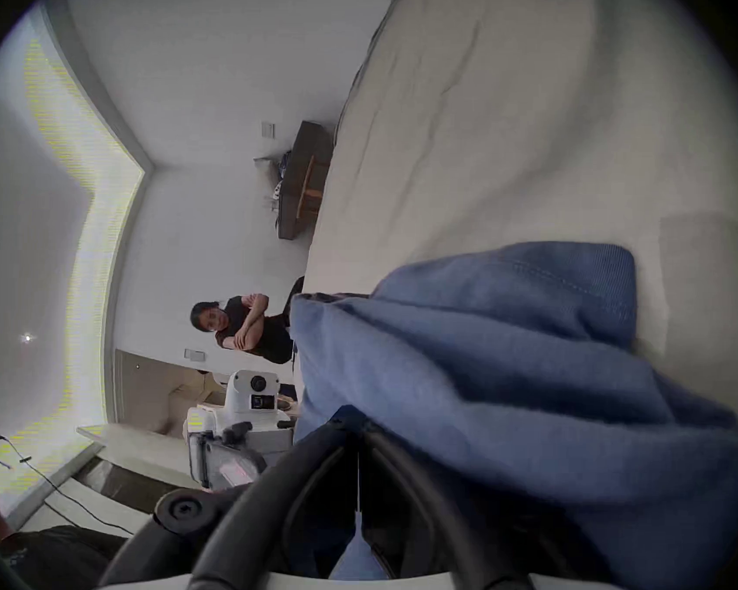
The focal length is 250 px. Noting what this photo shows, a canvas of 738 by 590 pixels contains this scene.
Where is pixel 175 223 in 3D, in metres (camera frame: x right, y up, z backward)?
(-1.871, 0.719, -1.871)

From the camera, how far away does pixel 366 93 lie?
1.692 feet

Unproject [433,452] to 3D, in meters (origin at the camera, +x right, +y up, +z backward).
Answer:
(0.022, -0.052, -0.070)

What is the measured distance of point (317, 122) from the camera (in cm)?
142.3

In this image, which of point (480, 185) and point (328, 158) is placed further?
point (328, 158)

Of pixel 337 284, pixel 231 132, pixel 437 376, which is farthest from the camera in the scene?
pixel 231 132

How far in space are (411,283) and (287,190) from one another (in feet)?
4.781

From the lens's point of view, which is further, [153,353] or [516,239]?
[153,353]

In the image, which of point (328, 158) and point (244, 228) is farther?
point (244, 228)

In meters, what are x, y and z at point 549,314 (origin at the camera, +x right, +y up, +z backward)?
(0.056, -0.005, -0.064)

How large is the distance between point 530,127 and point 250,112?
1923mm

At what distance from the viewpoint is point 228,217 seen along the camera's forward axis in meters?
2.029

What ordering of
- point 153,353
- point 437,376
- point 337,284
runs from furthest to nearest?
point 153,353 → point 337,284 → point 437,376

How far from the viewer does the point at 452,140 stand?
0.132m

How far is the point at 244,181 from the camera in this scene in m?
2.049

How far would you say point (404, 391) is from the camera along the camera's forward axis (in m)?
0.087

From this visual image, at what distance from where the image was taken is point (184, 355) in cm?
189.9

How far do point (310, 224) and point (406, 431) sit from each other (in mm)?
2333

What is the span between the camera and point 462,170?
0.120m

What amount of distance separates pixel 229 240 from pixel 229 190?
1.652 ft

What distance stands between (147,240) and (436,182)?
281.7 centimetres

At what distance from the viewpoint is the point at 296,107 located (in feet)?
4.211

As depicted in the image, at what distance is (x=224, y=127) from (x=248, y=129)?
20.9cm
